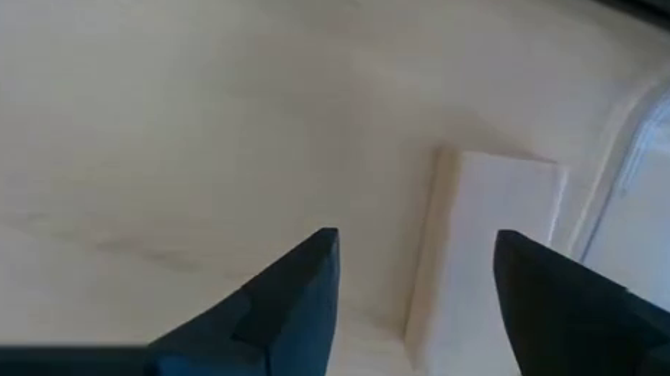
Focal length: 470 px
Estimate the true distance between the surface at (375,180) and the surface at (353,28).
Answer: Approximately 4.3 centimetres
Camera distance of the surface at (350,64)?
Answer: Approximately 12.6 centimetres
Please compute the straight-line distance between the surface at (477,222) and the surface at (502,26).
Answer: Approximately 5.7 centimetres
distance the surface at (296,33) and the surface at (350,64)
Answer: Approximately 1.6 centimetres
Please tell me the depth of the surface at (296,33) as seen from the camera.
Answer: Approximately 12.3 centimetres
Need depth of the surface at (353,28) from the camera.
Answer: Approximately 12.4 centimetres
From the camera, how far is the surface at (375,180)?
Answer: Approximately 13.4 centimetres
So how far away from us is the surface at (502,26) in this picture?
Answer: Approximately 12.8 centimetres
